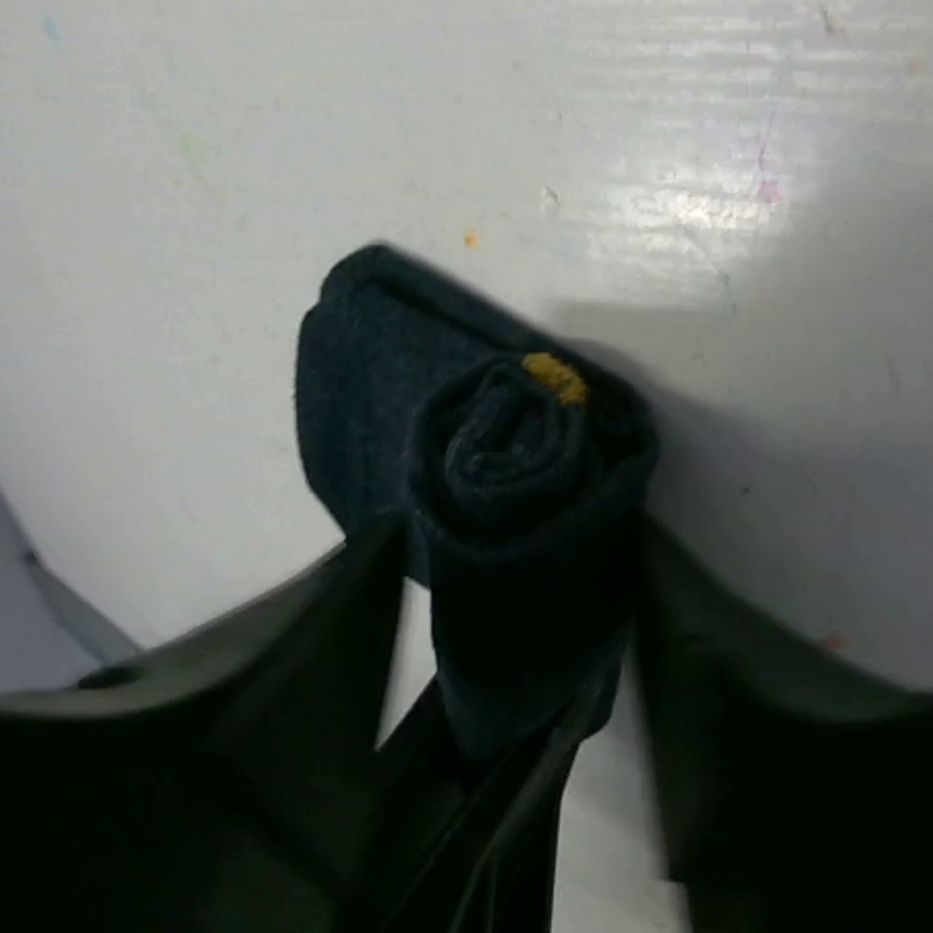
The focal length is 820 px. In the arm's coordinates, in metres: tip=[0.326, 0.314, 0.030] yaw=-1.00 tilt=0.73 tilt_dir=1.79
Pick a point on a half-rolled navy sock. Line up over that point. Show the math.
Half-rolled navy sock: at (453, 415)
Going straight down, the gripper lands at: (516, 532)
Offset right in the picture ≈ -0.009 m
Offset up in the picture ≈ 0.025 m
Picture right, in the arm's axes = (cos(yaw), sin(yaw)) = (cos(-1.00), sin(-1.00)) = (0.540, -0.841)
Picture up, in the arm's axes = (-sin(yaw), cos(yaw)) = (0.841, 0.540)
Move = offset right * picture right + offset up * picture up = -0.009 * (0.540, -0.841) + 0.025 * (0.841, 0.540) = (0.016, 0.021) m
Goal = tip + move = (0.326, 0.314) + (0.016, 0.021) = (0.342, 0.335) m
Distance to move = sqrt(0.016^2 + 0.021^2) = 0.026 m
Lined up to begin with (within 0.02 m)? 0.026 >= 0.02, so no
